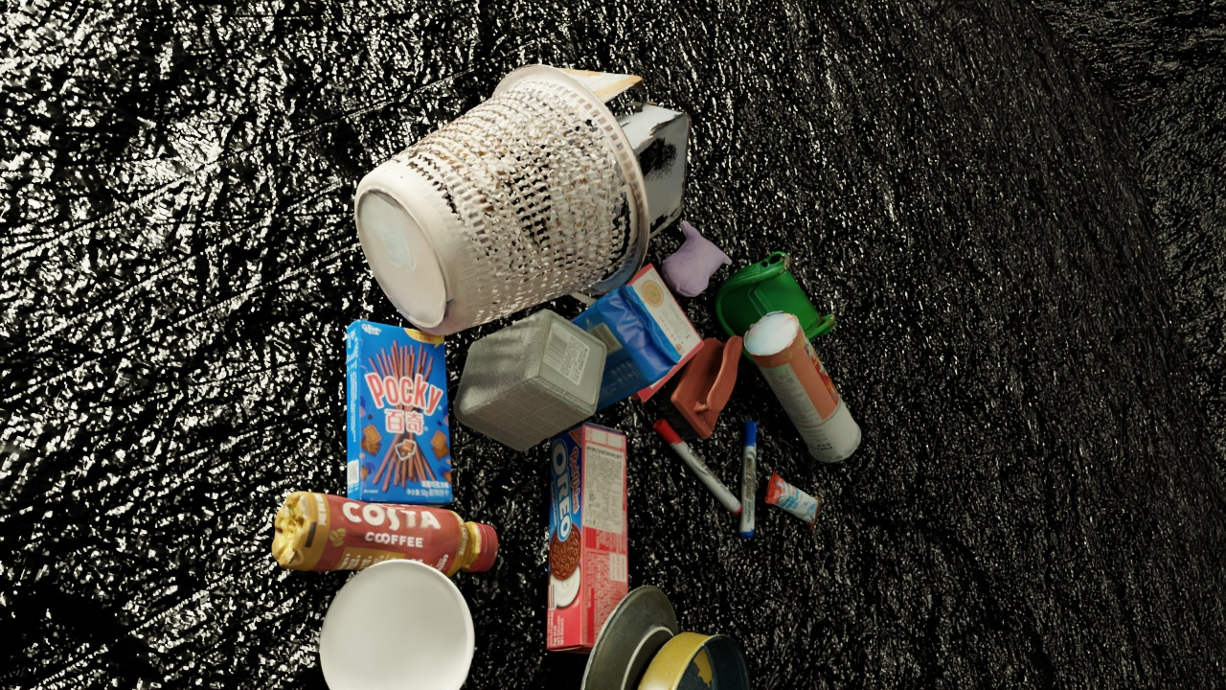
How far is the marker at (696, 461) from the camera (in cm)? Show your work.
Edge pixels: (656, 420), (739, 512)
Actual span across the line of sight ≈ 13.9 cm
Span in the image = √((739 − 656)² + (512 − 420)²) = 124 px
Focal length ≈ 880 px
Distance from the camera = focal length × actual span / span in the image = 880 × 13.9 / 124 = 98.6 cm
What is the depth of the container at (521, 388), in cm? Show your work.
Edge pixels: (459, 380), (602, 379)
Actual span across the line of sight ≈ 13.1 cm
Span in the image = √((602 − 459)² + (380 − 379)²) = 143 px
Distance from the camera = focal length × actual span / span in the image = 880 × 13.1 / 143 = 80.6 cm
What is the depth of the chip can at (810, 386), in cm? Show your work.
Edge pixels: (762, 317), (843, 460)
Actual span across the line of sight ≈ 20.2 cm
Span in the image = √((843 − 762)² + (460 − 317)²) = 164 px
Distance from the camera = focal length × actual span / span in the image = 880 × 20.2 / 164 = 108.4 cm
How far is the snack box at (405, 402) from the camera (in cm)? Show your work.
Edge pixels: (397, 327), (400, 502)
Actual span across the line of sight ≈ 15.1 cm
Span in the image = √((400 − 397)² + (502 − 327)²) = 175 px
Distance from the camera = focal length × actual span / span in the image = 880 × 15.1 / 175 = 75.9 cm
